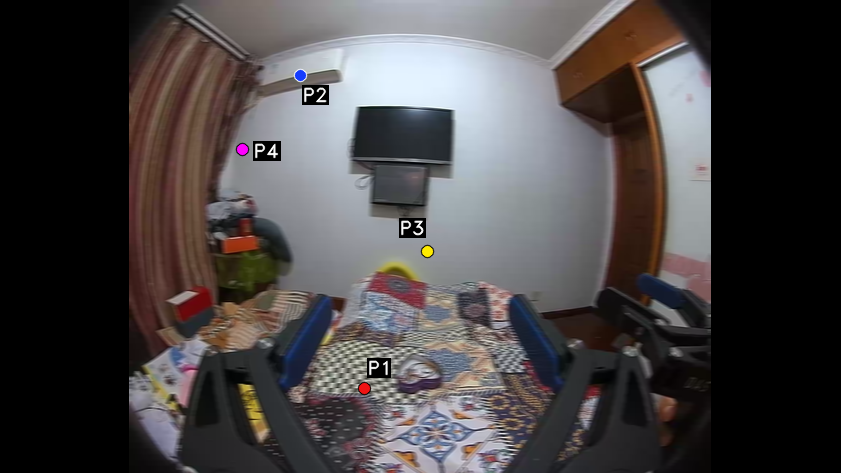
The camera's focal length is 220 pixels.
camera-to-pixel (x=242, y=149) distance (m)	1.52
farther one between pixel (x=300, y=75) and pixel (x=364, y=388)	pixel (x=300, y=75)
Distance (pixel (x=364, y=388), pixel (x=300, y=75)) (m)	2.15
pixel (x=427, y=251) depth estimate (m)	1.69
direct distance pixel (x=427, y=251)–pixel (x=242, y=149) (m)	2.01
